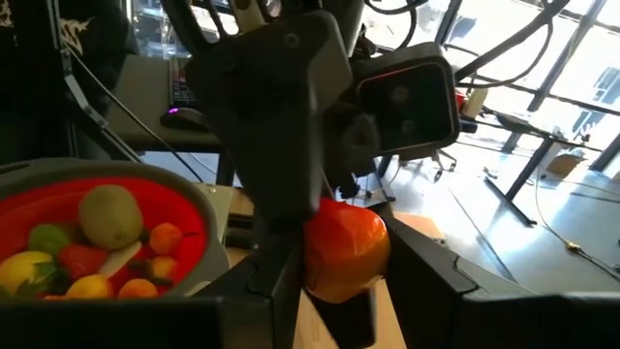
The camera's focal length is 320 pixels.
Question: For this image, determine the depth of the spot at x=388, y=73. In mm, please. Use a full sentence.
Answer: From where the picture was taken, the spot at x=388, y=73 is about 162 mm away.

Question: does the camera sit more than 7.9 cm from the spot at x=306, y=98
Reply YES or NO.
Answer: YES

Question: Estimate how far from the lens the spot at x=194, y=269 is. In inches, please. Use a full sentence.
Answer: The spot at x=194, y=269 is at a depth of 9.7 in.

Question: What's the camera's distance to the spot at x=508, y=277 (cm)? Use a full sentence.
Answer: The z-distance from the camera to the spot at x=508, y=277 is 209.4 cm.

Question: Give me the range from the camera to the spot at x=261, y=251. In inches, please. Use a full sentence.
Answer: The spot at x=261, y=251 sits 3.0 in from the camera.

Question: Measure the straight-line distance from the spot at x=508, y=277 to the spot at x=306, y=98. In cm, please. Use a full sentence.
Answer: The vector from the spot at x=508, y=277 to the spot at x=306, y=98 has a length of 248.2 cm.

